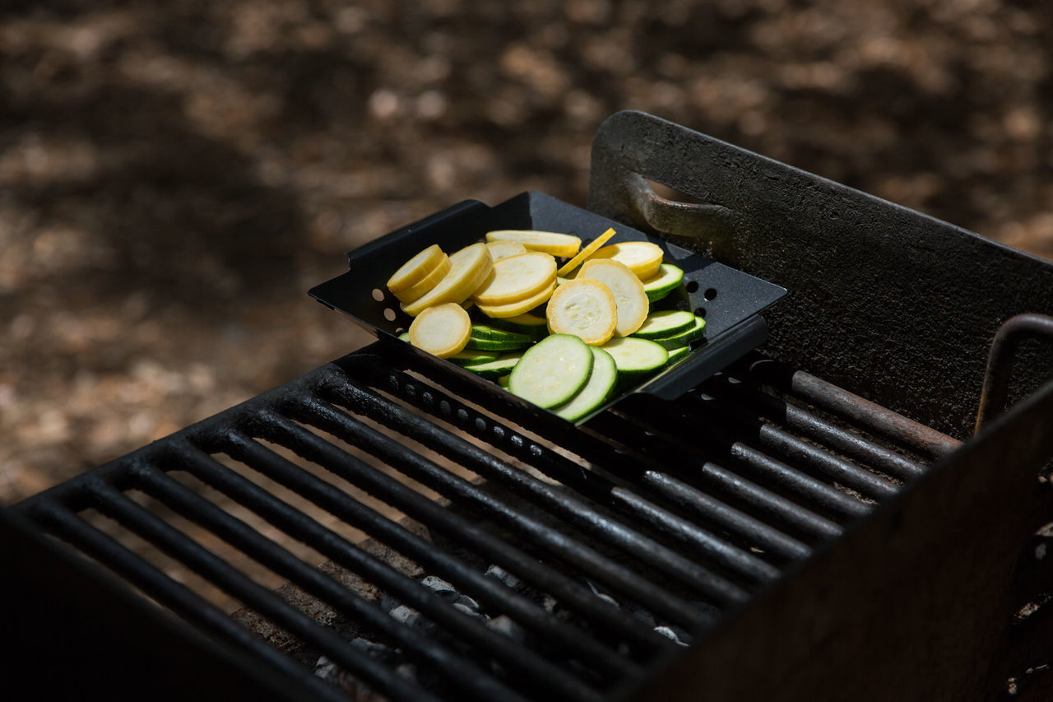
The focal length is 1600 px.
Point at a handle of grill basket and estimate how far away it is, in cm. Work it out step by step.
Pixel: (710, 359)
Edge pixels: (649, 394), (767, 323)
Apparent size = √((767 - 649)² + (394 - 323)²) = 138 px
Physical size ≈ 8.7 cm
Distance from the camera = focal length × physical size / apparent size = 1600 × 8.7 / 138 = 100.9 cm
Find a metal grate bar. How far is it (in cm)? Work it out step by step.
Pixel: (563, 476)
Edge pixels: (341, 383), (767, 580)
Apparent size = √((767 - 341)² + (580 - 383)²) = 469 px
Physical size ≈ 27.6 cm
Distance from the camera = focal length × physical size / apparent size = 1600 × 27.6 / 469 = 94.2 cm
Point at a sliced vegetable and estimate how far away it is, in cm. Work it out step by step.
Pixel: (540, 240)
Edge pixels: (487, 233), (580, 247)
Apparent size = √((580 - 487)² + (247 - 233)²) = 94 px
Physical size ≈ 6.6 cm
Distance from the camera = focal length × physical size / apparent size = 1600 × 6.6 / 94 = 112.3 cm
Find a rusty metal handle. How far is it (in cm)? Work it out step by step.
Pixel: (677, 212)
Edge pixels: (628, 194), (728, 231)
Apparent size = √((728 - 628)² + (231 - 194)²) = 107 px
Physical size ≈ 7.5 cm
Distance from the camera = focal length × physical size / apparent size = 1600 × 7.5 / 107 = 112.1 cm
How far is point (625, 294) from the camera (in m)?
1.05
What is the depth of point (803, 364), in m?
1.12
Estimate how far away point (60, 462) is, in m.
1.47
